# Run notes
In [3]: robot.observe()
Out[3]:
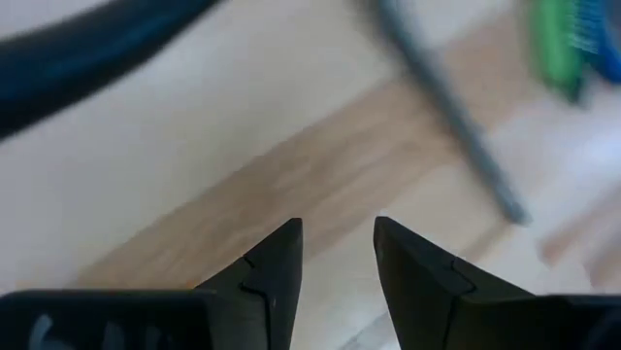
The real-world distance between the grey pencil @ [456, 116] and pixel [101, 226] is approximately 14.5 cm.
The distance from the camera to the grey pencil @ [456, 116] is 14.0 cm.
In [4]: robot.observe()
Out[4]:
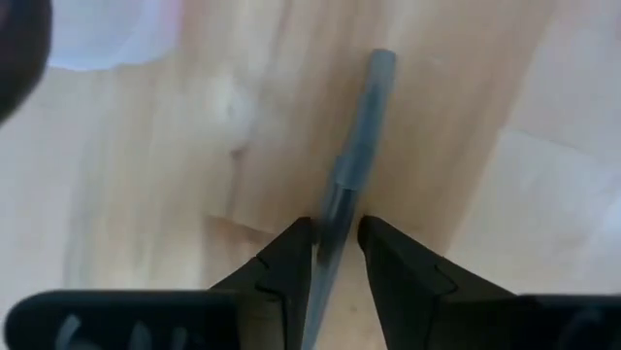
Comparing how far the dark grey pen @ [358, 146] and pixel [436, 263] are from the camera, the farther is the dark grey pen @ [358, 146].
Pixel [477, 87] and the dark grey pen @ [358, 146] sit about 3.8 cm from each other.
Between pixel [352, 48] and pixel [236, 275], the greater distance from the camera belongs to pixel [352, 48].
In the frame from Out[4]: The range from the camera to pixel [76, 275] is 10.6 cm.
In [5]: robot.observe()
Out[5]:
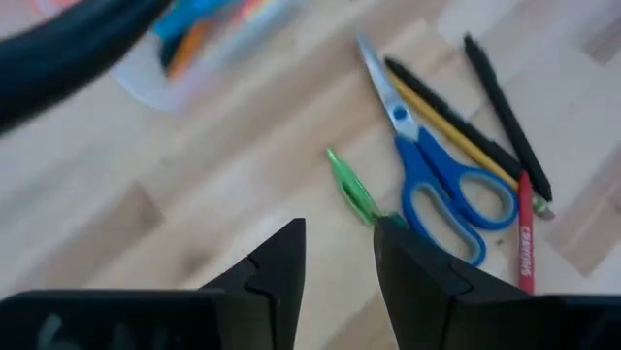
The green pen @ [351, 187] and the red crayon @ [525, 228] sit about 12.2 cm from each other.
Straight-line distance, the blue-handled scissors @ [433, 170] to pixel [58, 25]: 32.2 cm.
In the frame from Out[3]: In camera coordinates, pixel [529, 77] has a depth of 14.9 cm.
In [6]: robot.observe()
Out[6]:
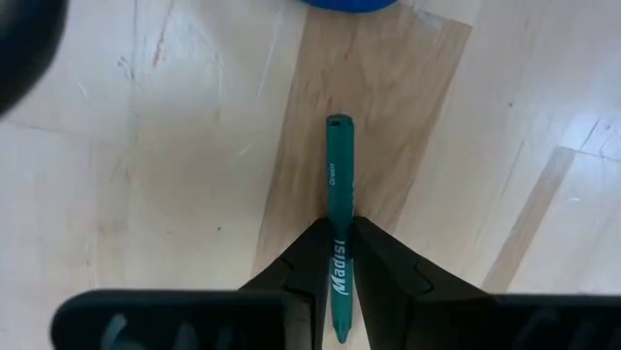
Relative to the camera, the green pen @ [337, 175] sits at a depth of 8.0 cm.
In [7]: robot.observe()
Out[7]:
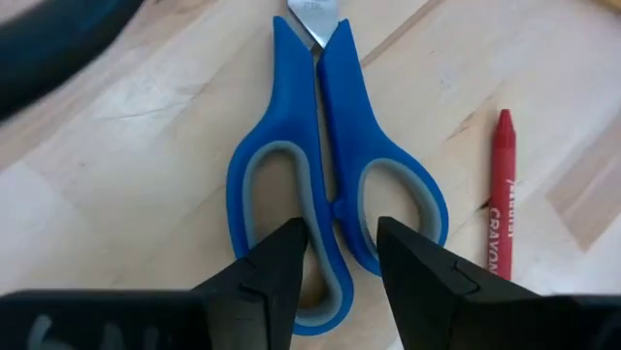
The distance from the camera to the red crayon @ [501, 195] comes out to 11.3 cm.
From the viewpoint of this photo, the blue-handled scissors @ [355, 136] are 9.8 cm away.
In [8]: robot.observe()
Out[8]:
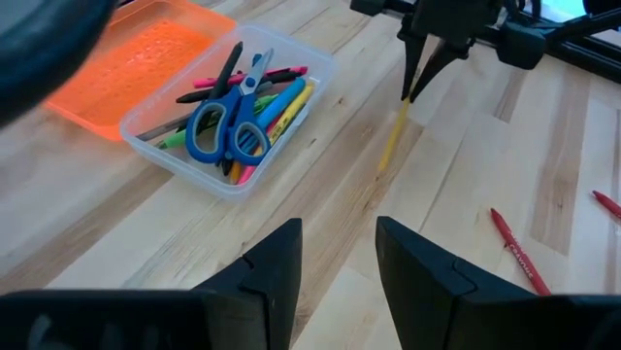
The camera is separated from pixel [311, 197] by 30.0 cm.
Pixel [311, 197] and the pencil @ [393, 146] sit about 11.9 cm from each other.
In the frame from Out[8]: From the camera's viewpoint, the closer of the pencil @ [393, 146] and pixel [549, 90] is the pencil @ [393, 146].
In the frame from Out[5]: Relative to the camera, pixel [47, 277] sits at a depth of 20.6 cm.
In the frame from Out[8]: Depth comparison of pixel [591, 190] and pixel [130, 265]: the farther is pixel [591, 190].
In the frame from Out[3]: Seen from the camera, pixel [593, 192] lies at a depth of 17.8 cm.
